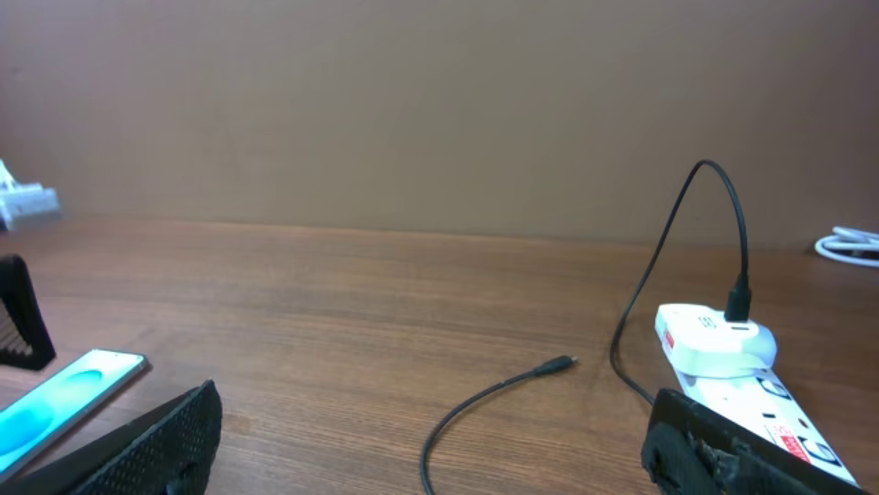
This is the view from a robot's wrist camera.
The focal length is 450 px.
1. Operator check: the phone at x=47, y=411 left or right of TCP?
left
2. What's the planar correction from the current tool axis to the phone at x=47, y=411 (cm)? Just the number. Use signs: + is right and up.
(-30.8, -19.3)
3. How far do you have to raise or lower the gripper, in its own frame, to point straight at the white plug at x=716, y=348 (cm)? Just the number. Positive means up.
-12.4
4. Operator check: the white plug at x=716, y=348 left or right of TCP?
right
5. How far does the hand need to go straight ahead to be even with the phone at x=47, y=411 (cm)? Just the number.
18.9
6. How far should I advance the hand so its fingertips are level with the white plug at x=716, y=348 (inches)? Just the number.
7.2
